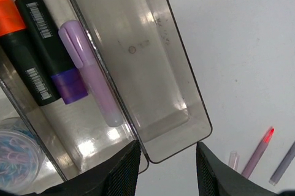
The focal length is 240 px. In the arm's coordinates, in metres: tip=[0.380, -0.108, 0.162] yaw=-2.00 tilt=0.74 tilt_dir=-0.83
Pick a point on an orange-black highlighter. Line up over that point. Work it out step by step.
Orange-black highlighter: at (4, 21)
Where the gripper would land: (130, 105)
Error right in the picture ≈ -0.115 m
Error up in the picture ≈ 0.087 m
Picture right, in the arm's axes = (cos(yaw), sin(yaw)) = (cos(-2.00), sin(-2.00)) = (-0.416, -0.909)
Picture up, in the arm's axes = (-sin(yaw), cos(yaw)) = (0.909, -0.416)
Move = error right × picture right + error up × picture up = -0.115 × (-0.416, -0.909) + 0.087 × (0.909, -0.416) = (0.127, 0.068) m
Target = tip + move = (0.380, -0.108) + (0.127, 0.068) = (0.507, -0.040) m
Distance to move = √(0.127² + 0.068²) = 0.144 m
Lined up before the move (within 0.02 m)? 0.144 ≥ 0.02, so no
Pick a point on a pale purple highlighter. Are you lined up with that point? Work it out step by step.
Pale purple highlighter: at (91, 71)
Where the gripper would land: (130, 105)
Error right in the picture ≈ -0.043 m
Error up in the picture ≈ 0.041 m
Picture right, in the arm's axes = (cos(yaw), sin(yaw)) = (cos(-2.00), sin(-2.00)) = (-0.416, -0.909)
Picture up, in the arm's axes = (-sin(yaw), cos(yaw)) = (0.909, -0.416)
Move = error right × picture right + error up × picture up = -0.043 × (-0.416, -0.909) + 0.041 × (0.909, -0.416) = (0.055, 0.022) m
Target = tip + move = (0.380, -0.108) + (0.055, 0.022) = (0.435, -0.086) m
Distance to move = √(0.055² + 0.022²) = 0.059 m
Lined up (within 0.02 m)? 0.059 ≥ 0.02, so no
